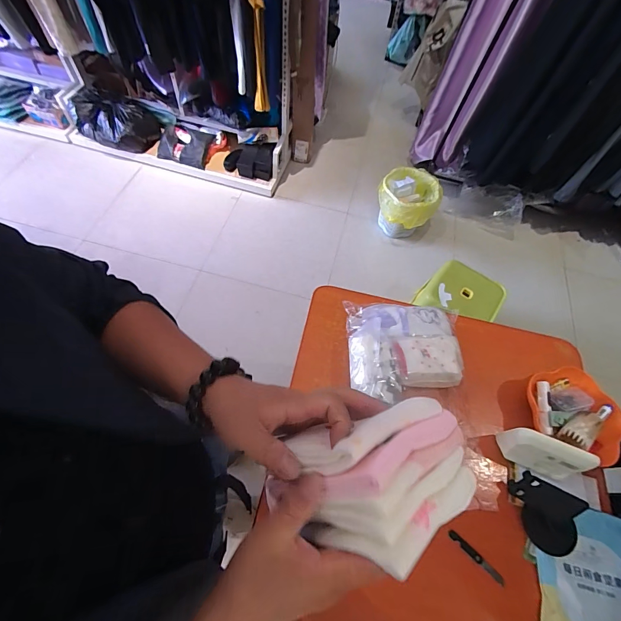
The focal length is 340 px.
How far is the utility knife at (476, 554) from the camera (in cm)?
60.2
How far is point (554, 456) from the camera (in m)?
0.61
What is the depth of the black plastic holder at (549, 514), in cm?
59.0
